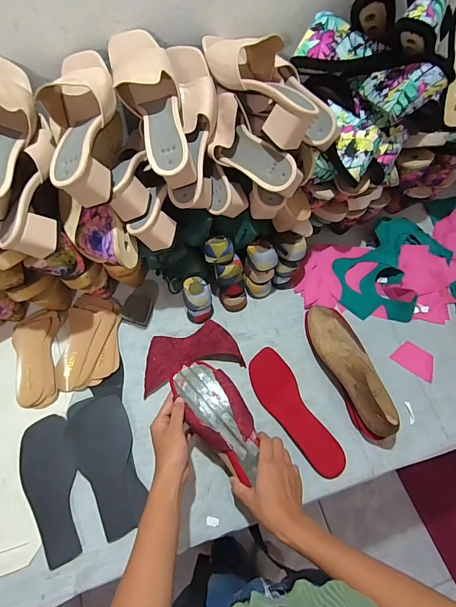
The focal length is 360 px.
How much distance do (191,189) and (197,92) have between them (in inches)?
5.56

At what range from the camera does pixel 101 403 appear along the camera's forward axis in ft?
2.117

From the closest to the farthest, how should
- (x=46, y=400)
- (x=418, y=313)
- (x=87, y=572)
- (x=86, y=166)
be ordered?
1. (x=86, y=166)
2. (x=87, y=572)
3. (x=46, y=400)
4. (x=418, y=313)

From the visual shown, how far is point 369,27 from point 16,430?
2.861ft

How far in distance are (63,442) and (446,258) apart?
83.1cm

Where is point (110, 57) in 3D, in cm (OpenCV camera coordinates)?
(-17.4, -36.4, 53.9)

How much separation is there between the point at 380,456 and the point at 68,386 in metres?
0.551

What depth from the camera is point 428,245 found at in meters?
0.762

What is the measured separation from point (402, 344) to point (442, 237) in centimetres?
28.6

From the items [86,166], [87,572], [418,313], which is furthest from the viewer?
[418,313]

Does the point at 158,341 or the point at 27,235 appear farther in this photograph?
the point at 158,341

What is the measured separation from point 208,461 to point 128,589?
238mm

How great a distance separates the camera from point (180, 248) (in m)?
0.664

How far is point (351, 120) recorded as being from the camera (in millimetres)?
603

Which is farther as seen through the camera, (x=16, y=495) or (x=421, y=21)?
(x=16, y=495)

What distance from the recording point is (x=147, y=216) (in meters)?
0.548

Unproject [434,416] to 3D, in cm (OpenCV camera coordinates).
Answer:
(36.5, 19.9, 64.3)

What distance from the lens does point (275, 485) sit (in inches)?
19.24

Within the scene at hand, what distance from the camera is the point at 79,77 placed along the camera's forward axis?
0.467 meters

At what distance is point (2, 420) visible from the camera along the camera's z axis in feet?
2.027

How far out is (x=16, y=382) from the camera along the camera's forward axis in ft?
2.073

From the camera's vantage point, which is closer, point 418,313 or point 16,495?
point 16,495

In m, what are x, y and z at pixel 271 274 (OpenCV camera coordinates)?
(0.085, -0.056, 0.710)
